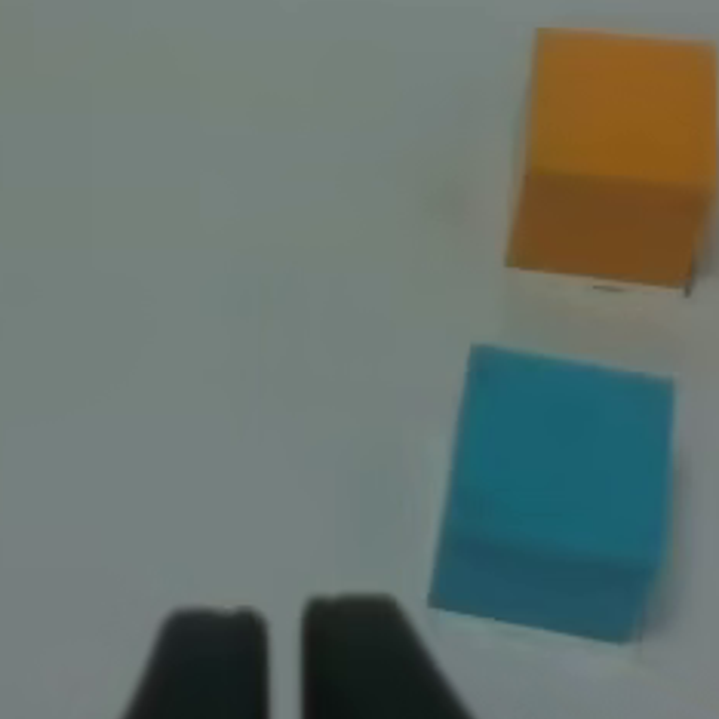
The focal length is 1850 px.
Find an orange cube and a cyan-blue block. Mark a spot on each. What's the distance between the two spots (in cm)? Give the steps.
Orange cube: pixel (619, 176), depth ≈ 39.2 cm
Cyan-blue block: pixel (557, 502), depth ≈ 35.0 cm
Gap in the image plane ≈ 6.6 cm
Depth gap = 39.2 − 35.0 = 4.2 cm
Distance = √(gap in the image plane² + depth gap²) = √(6.6² + 4.2²) = 7.8 cm
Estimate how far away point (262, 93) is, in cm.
45.3
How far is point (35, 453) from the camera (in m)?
0.396
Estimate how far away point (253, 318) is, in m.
0.416
